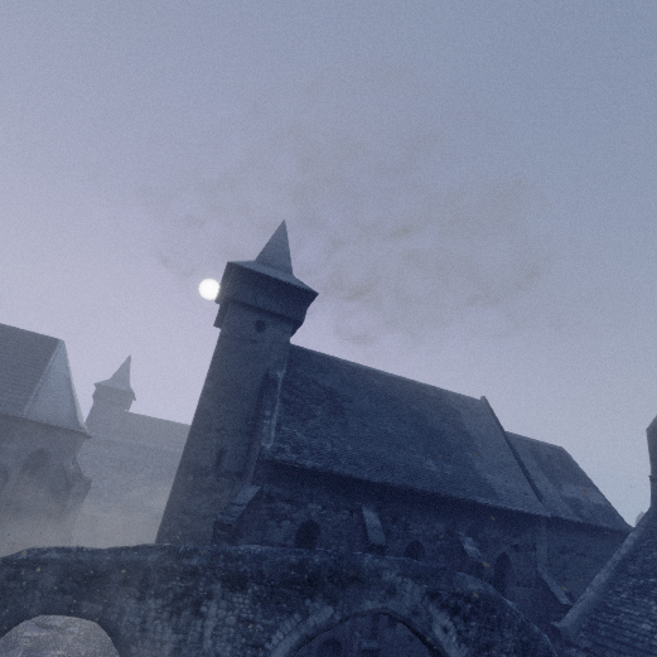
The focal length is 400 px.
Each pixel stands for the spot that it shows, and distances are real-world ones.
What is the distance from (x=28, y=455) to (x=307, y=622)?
16.8 meters

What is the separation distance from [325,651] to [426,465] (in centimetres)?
762

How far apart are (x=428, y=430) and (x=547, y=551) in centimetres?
749

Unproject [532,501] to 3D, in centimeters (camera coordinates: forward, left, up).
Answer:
(1759, -941, -805)

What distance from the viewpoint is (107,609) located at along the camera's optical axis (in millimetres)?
8377

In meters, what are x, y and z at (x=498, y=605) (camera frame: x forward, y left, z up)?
(10.45, -4.71, -7.73)

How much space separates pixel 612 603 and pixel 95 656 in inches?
716

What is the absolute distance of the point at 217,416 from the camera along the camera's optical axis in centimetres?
1652

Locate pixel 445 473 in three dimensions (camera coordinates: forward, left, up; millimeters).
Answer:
(16905, -5117, -6406)

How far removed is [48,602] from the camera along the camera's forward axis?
26.9 ft

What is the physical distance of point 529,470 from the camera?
20.2 meters

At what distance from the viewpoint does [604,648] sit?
12.6 m

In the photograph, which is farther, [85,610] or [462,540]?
[462,540]

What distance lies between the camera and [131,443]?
126ft

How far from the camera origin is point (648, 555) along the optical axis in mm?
15116

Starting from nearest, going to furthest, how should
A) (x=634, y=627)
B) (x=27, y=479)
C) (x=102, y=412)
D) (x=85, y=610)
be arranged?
(x=85, y=610)
(x=634, y=627)
(x=27, y=479)
(x=102, y=412)

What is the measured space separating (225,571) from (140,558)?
1869mm

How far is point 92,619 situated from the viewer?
8243 mm

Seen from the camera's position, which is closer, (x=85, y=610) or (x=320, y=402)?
(x=85, y=610)

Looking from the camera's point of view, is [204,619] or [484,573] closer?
[204,619]

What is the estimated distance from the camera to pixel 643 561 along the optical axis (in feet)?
49.2

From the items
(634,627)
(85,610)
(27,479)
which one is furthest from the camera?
(27,479)

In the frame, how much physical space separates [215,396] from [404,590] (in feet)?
33.7
